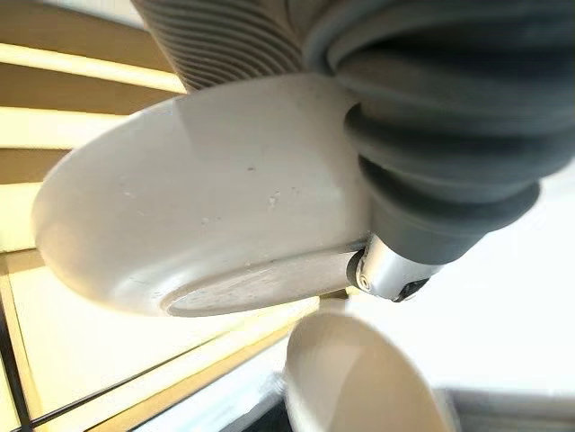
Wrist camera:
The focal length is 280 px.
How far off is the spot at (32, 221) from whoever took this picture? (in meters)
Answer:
0.100 m
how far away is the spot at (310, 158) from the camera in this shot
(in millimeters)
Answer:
76 mm
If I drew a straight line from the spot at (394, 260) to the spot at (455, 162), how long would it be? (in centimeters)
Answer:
6.3 cm
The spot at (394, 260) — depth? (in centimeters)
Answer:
11.3 cm
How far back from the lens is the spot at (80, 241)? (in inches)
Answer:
3.8 in
